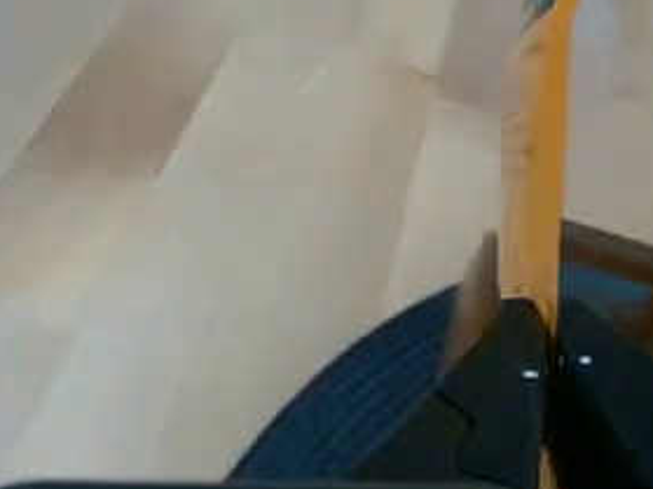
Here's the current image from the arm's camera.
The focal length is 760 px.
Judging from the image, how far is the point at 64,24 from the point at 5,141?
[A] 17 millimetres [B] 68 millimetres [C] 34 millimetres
[B] 68 millimetres

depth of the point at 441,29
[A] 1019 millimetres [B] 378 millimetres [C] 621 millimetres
[B] 378 millimetres

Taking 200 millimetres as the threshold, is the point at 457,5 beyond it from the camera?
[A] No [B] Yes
[B] Yes

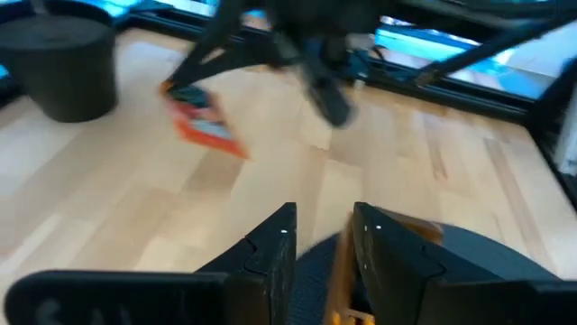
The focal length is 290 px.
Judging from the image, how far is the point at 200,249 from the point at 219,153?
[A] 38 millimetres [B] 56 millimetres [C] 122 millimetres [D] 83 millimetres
[C] 122 millimetres

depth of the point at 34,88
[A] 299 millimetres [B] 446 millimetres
[A] 299 millimetres

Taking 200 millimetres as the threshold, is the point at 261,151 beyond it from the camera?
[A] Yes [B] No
[A] Yes

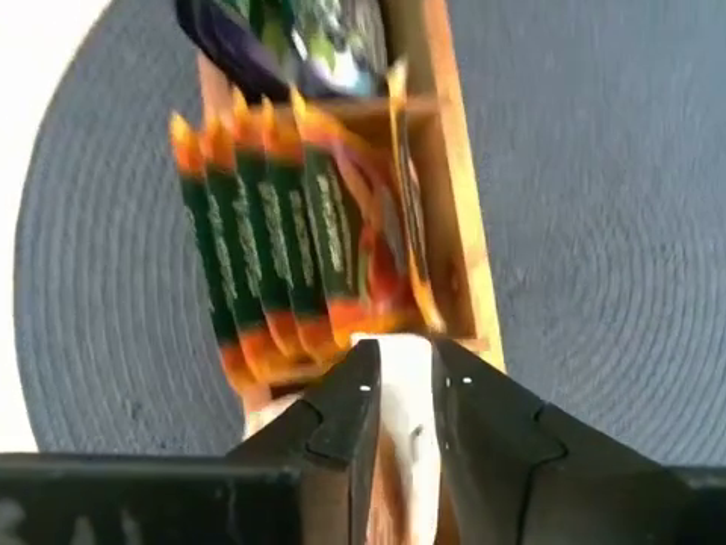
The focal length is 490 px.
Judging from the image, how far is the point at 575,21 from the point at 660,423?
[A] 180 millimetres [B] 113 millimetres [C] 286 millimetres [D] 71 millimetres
[A] 180 millimetres

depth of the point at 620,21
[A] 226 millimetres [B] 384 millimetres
[A] 226 millimetres

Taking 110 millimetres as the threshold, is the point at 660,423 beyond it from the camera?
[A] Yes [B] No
[A] Yes

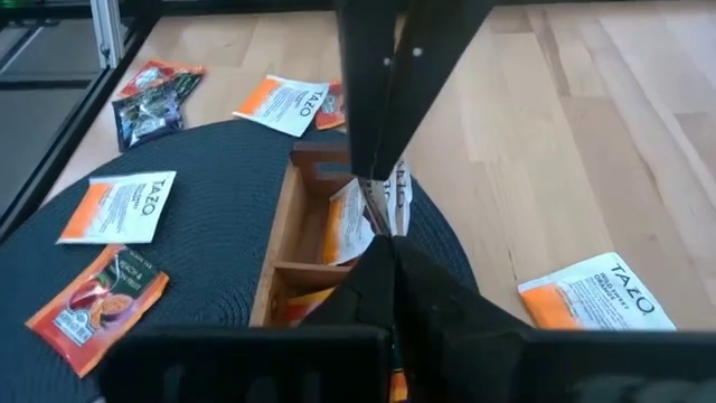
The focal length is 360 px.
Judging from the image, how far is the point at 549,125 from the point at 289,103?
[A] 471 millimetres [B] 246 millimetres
[B] 246 millimetres

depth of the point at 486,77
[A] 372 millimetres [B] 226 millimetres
[A] 372 millimetres

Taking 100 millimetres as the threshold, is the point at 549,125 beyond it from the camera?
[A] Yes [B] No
[A] Yes

